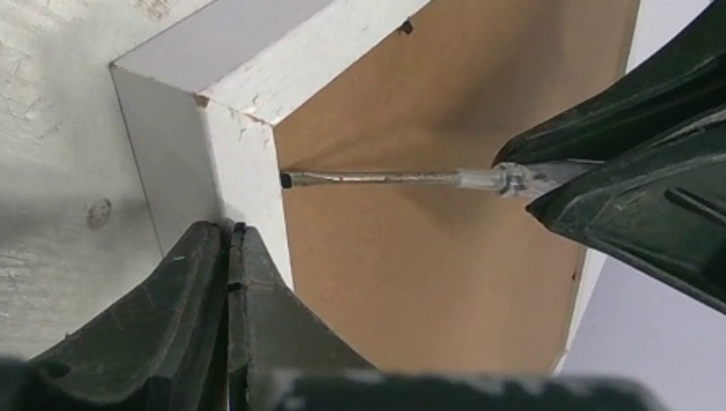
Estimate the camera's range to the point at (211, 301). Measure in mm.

Roughly 108 mm

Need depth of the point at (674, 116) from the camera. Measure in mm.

Roughly 225 mm

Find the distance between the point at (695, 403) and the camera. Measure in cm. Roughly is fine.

Roughly 80 cm

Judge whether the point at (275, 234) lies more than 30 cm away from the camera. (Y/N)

N

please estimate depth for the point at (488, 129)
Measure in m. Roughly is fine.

Roughly 0.28 m

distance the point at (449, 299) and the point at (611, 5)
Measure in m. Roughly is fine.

Roughly 0.20 m

